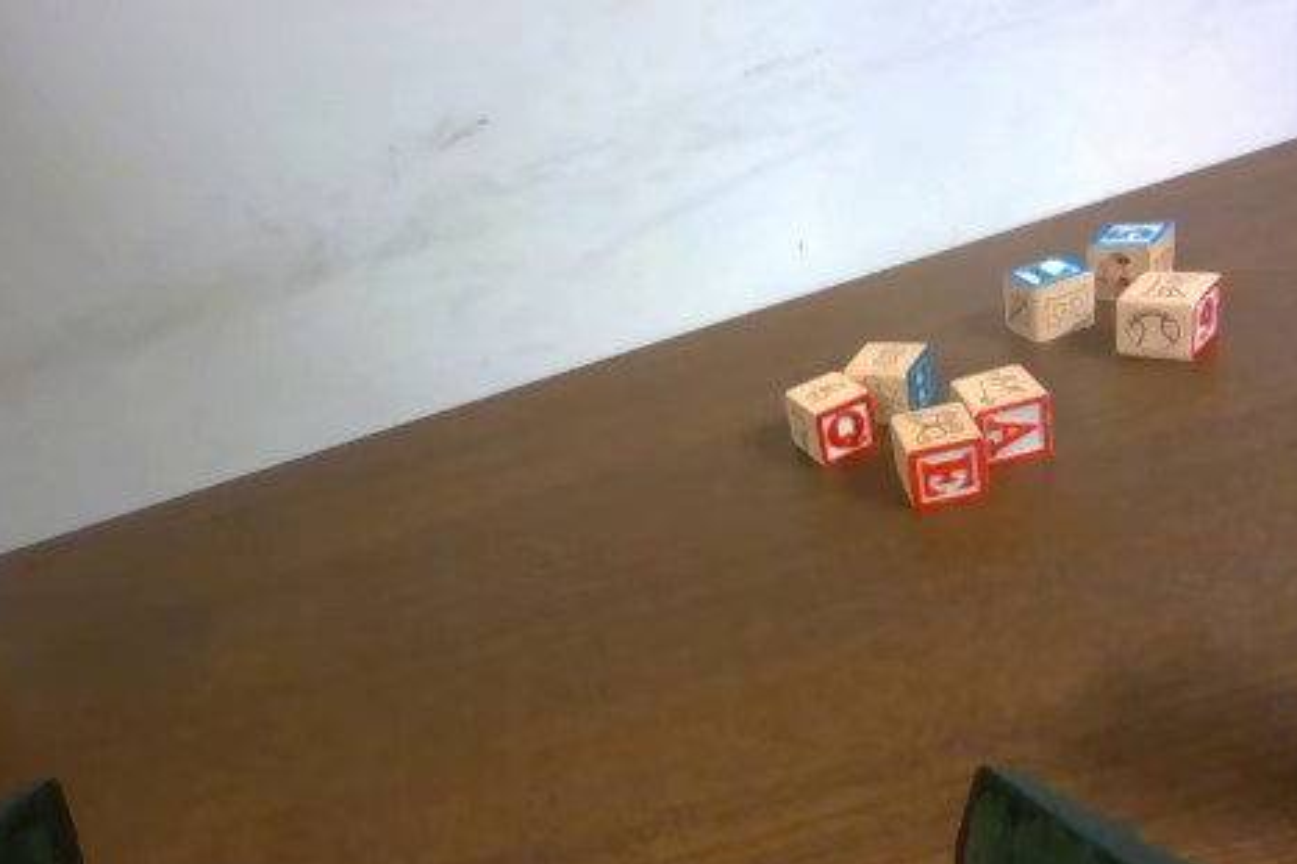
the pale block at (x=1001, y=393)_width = 0.030 m.
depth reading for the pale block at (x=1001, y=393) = 0.378 m.
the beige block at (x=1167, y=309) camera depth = 0.395 m.
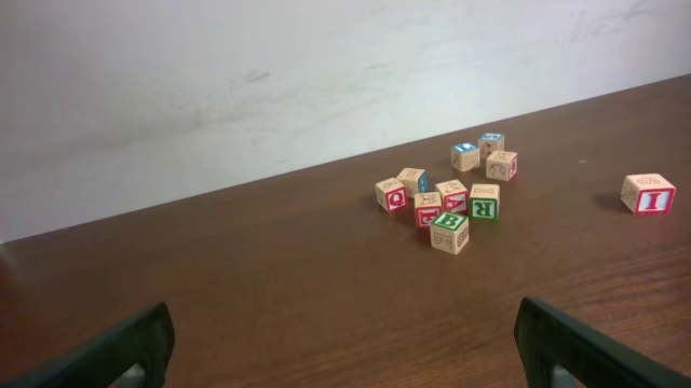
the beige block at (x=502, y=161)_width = 0.037 m.
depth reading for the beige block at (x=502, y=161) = 0.455 m.
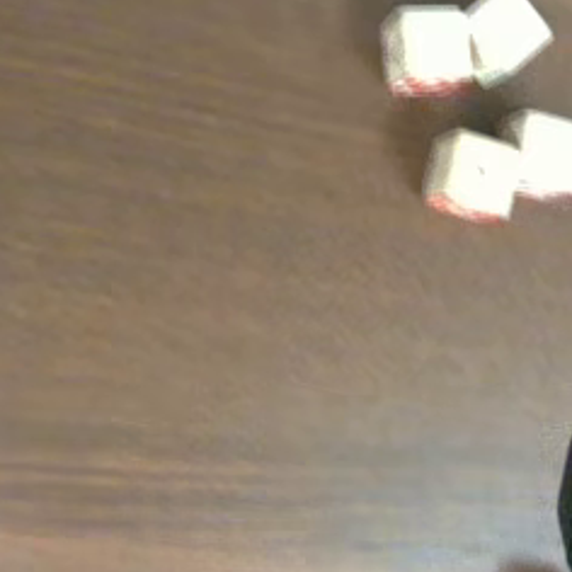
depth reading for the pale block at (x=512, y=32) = 0.360 m.
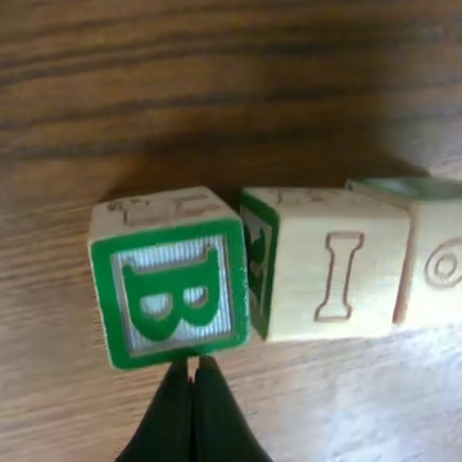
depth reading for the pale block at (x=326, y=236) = 0.086 m.
